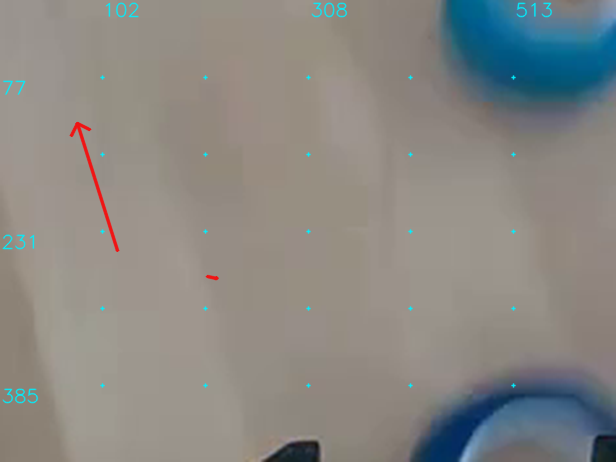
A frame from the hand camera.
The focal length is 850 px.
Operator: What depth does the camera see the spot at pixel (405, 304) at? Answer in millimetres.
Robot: About 238 millimetres
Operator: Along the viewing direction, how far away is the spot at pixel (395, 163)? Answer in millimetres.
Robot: About 252 millimetres
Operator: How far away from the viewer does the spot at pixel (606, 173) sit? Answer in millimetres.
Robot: About 252 millimetres
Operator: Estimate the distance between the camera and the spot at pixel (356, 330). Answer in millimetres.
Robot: About 235 millimetres
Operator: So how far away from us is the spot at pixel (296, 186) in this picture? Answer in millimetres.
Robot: About 249 millimetres
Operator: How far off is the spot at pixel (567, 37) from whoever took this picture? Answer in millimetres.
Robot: About 237 millimetres
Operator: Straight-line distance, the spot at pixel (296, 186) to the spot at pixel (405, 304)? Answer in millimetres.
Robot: About 47 millimetres
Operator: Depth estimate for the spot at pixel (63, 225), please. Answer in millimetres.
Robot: About 244 millimetres
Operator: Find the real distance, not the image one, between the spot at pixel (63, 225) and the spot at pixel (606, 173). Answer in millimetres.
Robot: About 159 millimetres
